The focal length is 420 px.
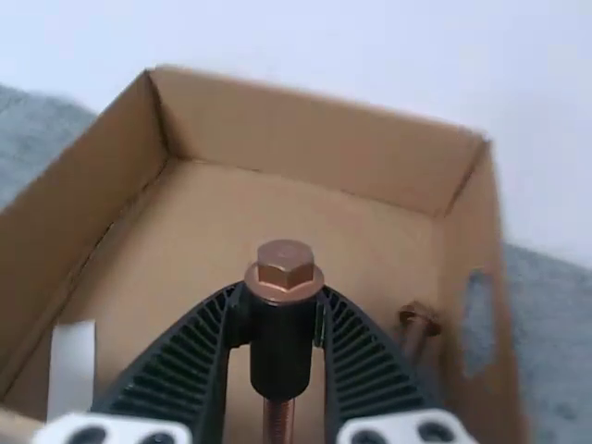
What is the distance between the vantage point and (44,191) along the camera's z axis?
0.600ft

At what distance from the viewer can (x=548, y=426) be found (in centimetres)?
19.8

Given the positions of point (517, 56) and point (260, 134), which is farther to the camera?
point (260, 134)

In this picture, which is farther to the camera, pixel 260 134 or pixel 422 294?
pixel 260 134

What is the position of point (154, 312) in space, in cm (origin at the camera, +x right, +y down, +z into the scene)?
(-7.7, 4.6, 21.3)

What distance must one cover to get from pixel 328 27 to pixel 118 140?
13.0cm

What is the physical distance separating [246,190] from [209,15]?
0.106 meters

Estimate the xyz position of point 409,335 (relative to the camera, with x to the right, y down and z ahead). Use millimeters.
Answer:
(51, 56, 206)

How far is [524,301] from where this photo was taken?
0.244 metres

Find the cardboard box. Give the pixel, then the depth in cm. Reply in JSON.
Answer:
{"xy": [305, 140], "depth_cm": 25.7}

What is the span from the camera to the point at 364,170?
0.263 metres

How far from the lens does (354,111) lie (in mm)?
237

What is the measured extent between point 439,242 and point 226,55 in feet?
0.580

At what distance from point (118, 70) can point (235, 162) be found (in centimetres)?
10.6

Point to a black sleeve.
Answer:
(280,348)

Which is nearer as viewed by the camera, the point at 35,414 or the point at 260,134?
the point at 35,414

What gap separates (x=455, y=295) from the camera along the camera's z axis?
217mm

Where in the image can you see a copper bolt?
(284, 266)

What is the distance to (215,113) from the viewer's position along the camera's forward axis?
255mm

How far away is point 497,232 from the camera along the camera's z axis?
7.50 inches
